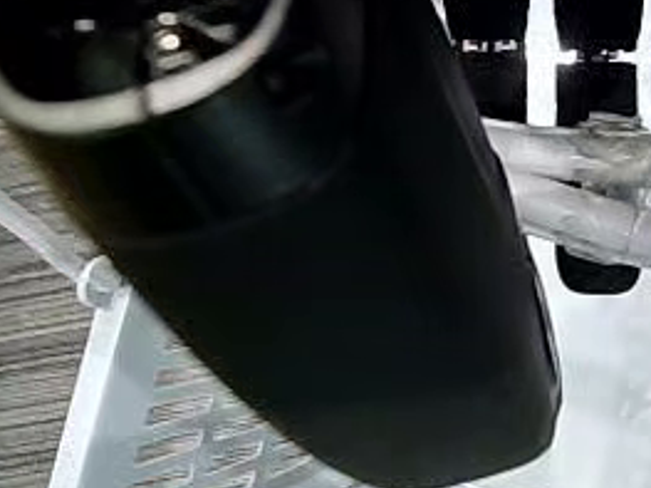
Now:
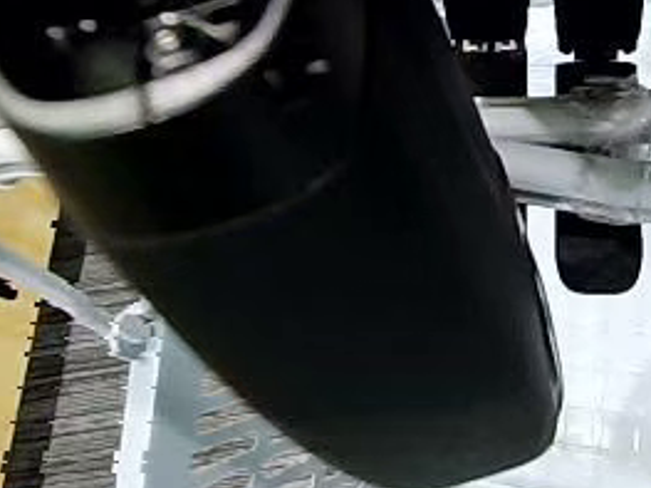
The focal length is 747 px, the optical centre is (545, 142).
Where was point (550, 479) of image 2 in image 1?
hidden
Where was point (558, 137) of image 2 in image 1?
moved
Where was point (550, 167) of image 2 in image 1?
moved
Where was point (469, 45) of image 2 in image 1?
on the gripper
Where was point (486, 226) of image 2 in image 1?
on the gripper
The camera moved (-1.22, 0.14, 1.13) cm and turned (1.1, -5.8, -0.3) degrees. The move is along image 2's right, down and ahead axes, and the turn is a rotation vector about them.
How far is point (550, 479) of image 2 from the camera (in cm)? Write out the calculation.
Same point in image 1: hidden, so can't triangulate
Depth ≈ 38.3 cm
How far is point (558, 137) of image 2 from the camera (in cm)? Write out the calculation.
Same point in image 1: it moved, so can't triangulate
Depth ≈ 9.2 cm
